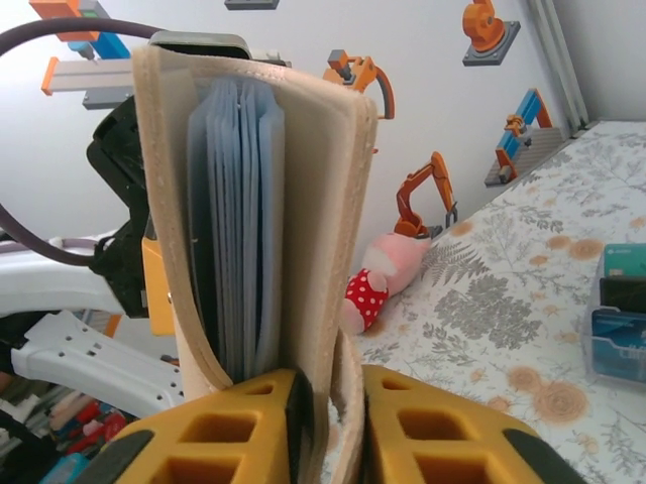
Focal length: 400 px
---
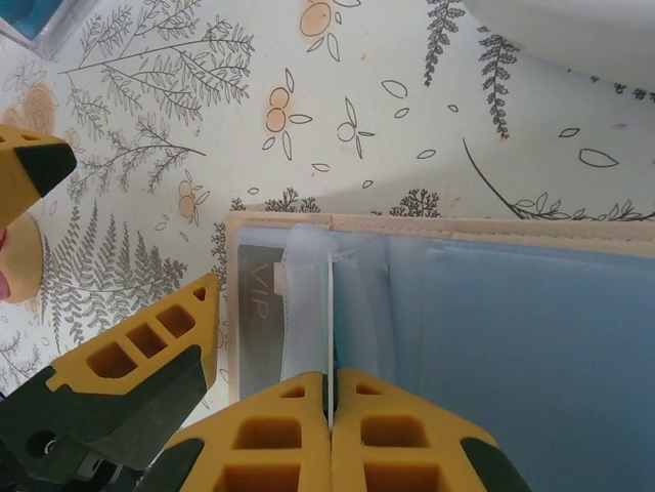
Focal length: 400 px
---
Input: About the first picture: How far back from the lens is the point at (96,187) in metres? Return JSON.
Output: {"value_m": 0.637}
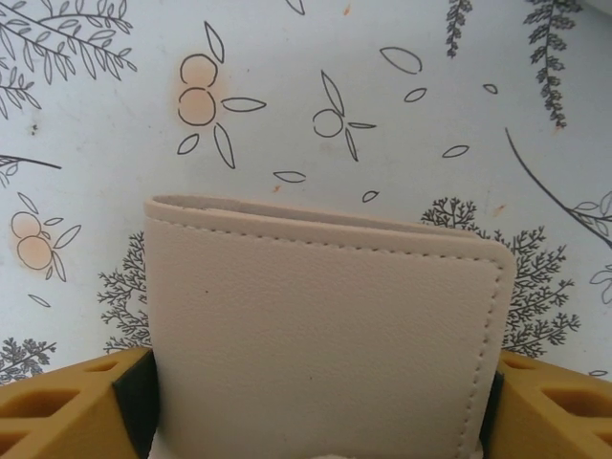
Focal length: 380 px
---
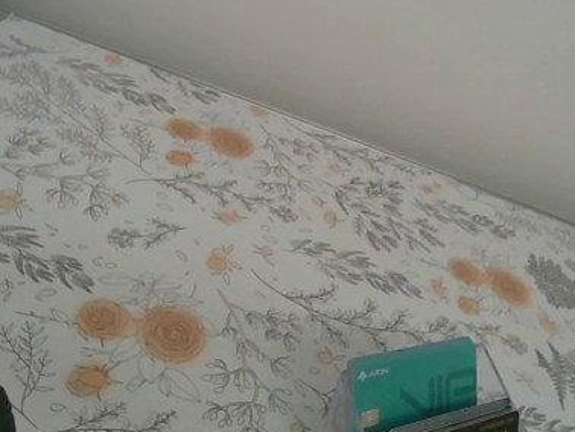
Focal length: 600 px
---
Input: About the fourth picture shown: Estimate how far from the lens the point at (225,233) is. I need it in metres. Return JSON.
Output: {"value_m": 0.433}
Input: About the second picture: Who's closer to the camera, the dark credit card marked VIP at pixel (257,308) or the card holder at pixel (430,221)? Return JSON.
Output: {"value": "card holder"}
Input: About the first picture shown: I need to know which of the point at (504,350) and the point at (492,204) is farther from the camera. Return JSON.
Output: {"value": "point at (492,204)"}
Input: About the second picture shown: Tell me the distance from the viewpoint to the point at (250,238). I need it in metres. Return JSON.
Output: {"value_m": 0.161}
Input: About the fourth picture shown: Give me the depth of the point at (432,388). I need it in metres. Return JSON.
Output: {"value_m": 0.321}
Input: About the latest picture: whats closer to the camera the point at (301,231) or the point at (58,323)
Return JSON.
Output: {"value": "point at (58,323)"}
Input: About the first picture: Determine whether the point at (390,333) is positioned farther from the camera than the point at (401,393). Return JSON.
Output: {"value": true}
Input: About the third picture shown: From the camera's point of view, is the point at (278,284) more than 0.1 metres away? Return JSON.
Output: {"value": false}
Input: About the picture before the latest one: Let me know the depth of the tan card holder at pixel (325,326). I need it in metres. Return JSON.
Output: {"value_m": 0.072}
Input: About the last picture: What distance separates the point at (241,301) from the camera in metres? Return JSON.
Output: {"value_m": 0.393}
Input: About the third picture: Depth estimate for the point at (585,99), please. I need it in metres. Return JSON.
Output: {"value_m": 0.080}
